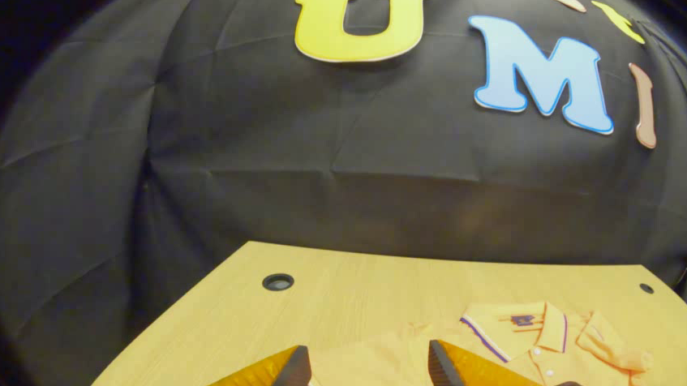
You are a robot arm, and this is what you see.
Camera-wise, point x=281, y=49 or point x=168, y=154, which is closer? point x=281, y=49
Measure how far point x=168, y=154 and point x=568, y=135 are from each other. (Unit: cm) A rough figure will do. 102 centimetres
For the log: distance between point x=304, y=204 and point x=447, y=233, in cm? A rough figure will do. 32 centimetres
